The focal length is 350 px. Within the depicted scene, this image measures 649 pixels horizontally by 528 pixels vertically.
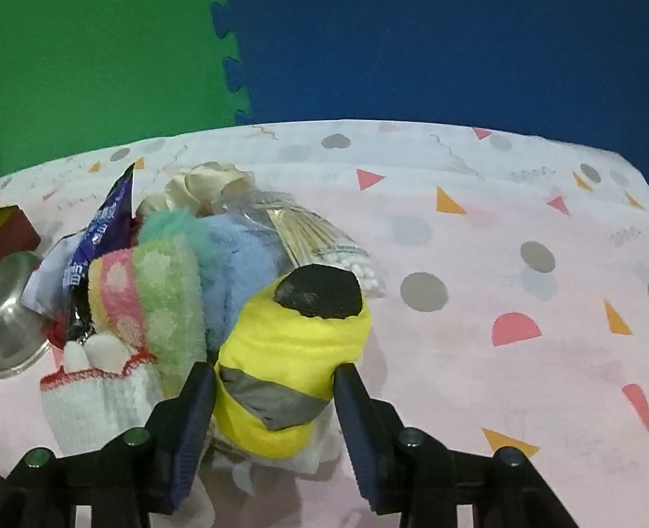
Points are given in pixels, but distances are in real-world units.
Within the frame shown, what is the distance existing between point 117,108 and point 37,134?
0.652 ft

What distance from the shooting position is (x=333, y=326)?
13.0 cm

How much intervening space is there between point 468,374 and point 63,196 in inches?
18.74

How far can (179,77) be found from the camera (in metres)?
0.368

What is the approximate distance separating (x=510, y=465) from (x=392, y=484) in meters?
0.031

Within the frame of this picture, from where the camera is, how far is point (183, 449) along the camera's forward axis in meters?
0.071

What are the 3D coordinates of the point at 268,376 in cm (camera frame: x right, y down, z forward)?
(-1.9, 3.9, 11.3)

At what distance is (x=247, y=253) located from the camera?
8.25 inches

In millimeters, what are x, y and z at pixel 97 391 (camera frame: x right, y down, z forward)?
(-83, 47, 101)

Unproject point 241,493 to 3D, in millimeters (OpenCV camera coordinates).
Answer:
(-36, 110, 135)

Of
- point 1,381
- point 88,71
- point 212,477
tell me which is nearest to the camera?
point 212,477

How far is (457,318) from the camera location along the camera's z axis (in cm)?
20.0

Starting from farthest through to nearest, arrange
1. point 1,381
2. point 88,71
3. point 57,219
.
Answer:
point 88,71, point 57,219, point 1,381

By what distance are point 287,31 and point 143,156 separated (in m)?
0.237

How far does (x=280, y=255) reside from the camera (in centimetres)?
21.7

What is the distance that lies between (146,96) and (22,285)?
0.315m

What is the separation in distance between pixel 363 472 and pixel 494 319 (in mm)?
157

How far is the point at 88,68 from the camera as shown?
13.52 inches

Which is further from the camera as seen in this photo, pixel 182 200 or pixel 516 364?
pixel 182 200

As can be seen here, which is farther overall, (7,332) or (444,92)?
(444,92)

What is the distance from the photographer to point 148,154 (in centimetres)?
38.2

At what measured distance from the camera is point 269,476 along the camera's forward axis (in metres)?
0.142

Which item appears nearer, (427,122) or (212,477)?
(212,477)
